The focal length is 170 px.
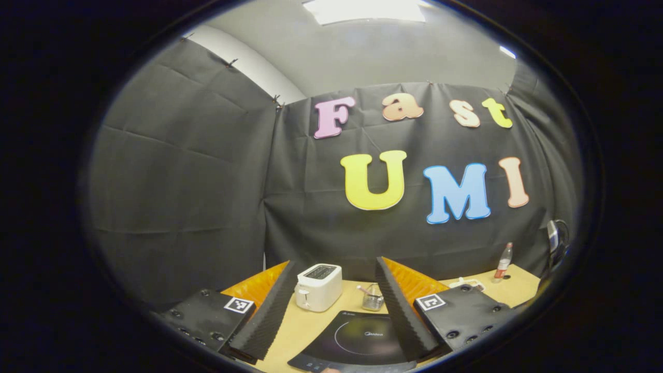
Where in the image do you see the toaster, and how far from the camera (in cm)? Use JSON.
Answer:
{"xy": [318, 286], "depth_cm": 48.6}

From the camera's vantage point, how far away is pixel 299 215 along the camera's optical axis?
965 mm

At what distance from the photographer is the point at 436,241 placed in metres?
0.679

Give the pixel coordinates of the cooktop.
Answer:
(357,339)

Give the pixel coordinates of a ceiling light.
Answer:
(365, 10)

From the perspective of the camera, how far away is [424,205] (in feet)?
2.439

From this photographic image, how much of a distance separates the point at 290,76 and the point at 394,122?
103.47 inches

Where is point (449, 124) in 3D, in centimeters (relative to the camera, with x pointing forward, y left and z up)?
(75.3, -72.8, 45.4)

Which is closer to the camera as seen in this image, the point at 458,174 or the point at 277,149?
the point at 458,174

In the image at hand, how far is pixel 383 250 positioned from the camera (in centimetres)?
77.4

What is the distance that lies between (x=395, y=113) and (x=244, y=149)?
1.003 m

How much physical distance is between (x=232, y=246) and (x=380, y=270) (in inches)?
34.14

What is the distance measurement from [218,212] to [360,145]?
35.19 inches

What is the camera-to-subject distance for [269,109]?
1209 mm

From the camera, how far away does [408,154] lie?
32.54 inches

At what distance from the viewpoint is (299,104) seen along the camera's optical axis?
1244 mm

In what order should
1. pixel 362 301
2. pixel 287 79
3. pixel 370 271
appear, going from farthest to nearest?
pixel 287 79 > pixel 370 271 > pixel 362 301

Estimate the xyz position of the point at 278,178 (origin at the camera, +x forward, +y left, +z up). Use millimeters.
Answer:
(1041, 341, 78)

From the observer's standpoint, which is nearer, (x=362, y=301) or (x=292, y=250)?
(x=362, y=301)

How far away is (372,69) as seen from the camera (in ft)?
6.447
